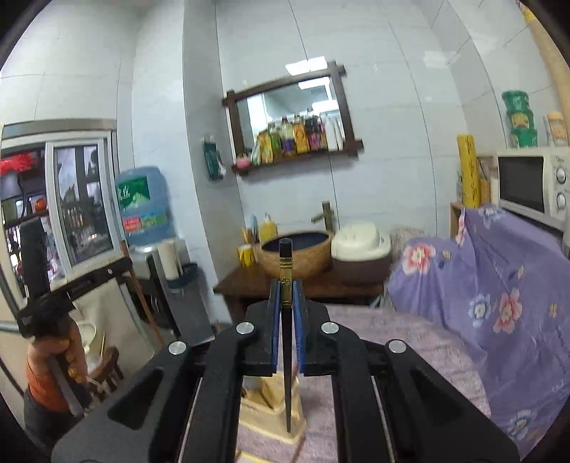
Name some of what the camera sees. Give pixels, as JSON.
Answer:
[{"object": "floral purple cloth", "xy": [499, 285]}, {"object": "black chopstick", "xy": [287, 374]}]

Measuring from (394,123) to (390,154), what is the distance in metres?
0.182

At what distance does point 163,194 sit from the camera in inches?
39.93

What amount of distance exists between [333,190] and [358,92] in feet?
1.978

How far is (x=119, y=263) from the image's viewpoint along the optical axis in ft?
0.690

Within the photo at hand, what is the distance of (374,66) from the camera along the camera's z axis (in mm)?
924

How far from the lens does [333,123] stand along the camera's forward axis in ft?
3.449

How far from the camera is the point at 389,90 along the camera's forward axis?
3.102 ft

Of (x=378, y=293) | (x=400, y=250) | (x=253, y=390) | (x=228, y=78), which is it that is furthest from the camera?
(x=228, y=78)

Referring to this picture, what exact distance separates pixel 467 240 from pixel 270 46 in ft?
5.203

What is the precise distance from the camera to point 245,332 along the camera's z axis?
0.070m

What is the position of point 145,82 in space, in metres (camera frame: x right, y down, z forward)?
(-0.890, -0.938, 0.937)

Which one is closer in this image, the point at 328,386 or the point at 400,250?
the point at 328,386

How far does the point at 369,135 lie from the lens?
3.474 ft

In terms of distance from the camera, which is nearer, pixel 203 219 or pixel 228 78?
pixel 203 219

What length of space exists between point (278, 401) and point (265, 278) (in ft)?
2.459

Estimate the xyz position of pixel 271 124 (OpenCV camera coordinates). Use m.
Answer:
(-0.078, -0.595, 1.139)

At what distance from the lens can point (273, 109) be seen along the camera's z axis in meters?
1.182
